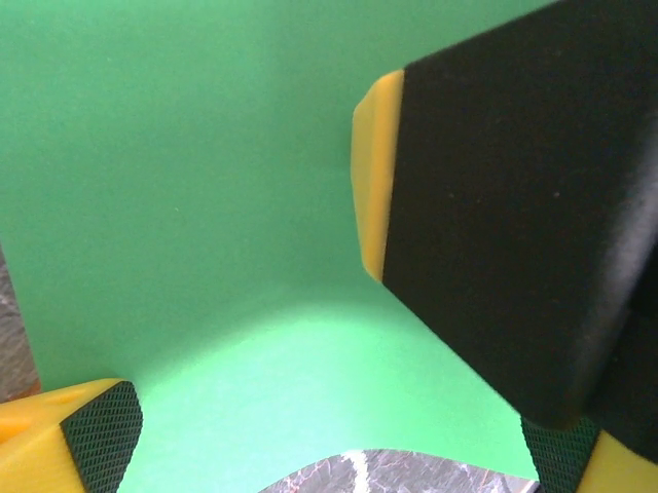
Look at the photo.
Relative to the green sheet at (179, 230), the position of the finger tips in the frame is lower.
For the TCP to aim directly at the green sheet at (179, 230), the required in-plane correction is 3 centimetres to the left and 3 centimetres up.
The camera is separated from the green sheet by 9 centimetres.
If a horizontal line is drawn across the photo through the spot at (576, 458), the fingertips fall above it.
